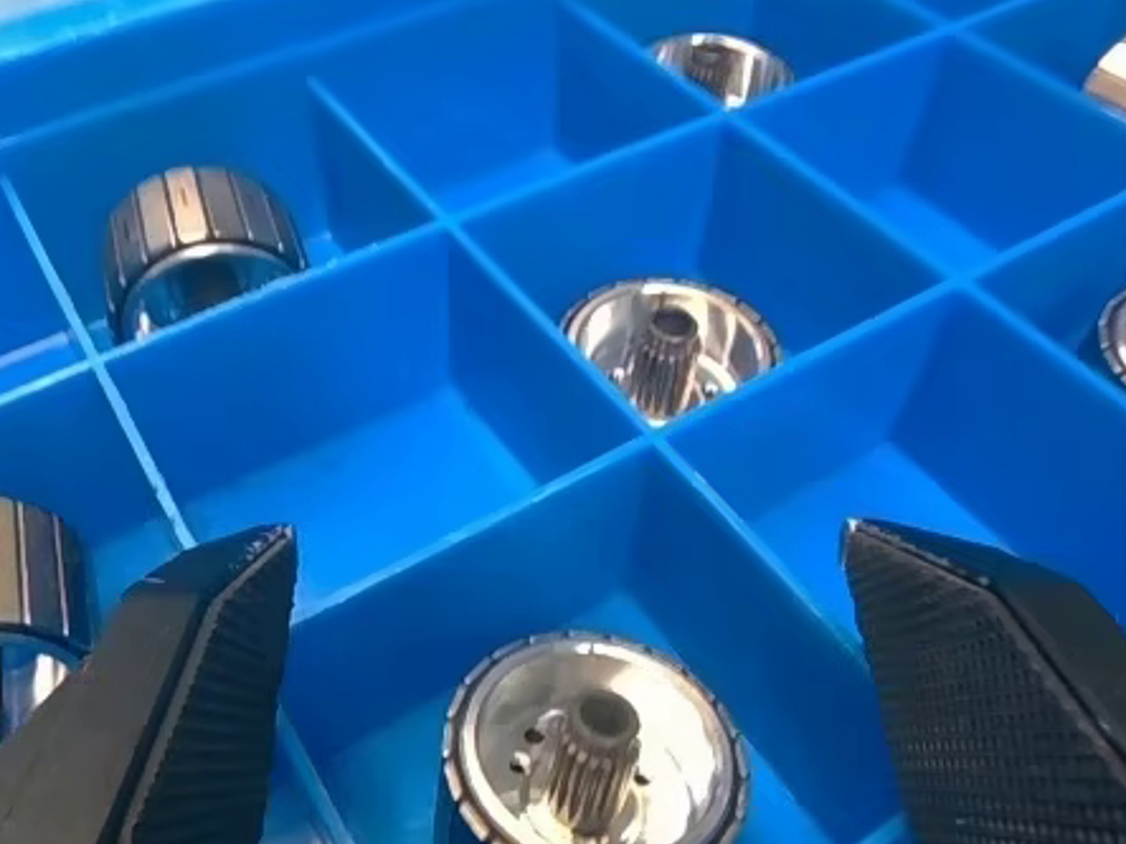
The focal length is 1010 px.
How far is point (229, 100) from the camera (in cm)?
17.0
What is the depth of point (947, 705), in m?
0.084
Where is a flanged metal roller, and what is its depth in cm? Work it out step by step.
Location: (597, 781)
Edges: (441, 791), (741, 821)
Size in pixels = √((741 − 441)² + (821 − 791)²) = 301 px
Actual size ≈ 3.2 cm
Distance from the camera = focal length × actual size ÷ size in pixels = 1010 × 3.2 ÷ 301 = 10.7 cm
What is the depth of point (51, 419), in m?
0.134
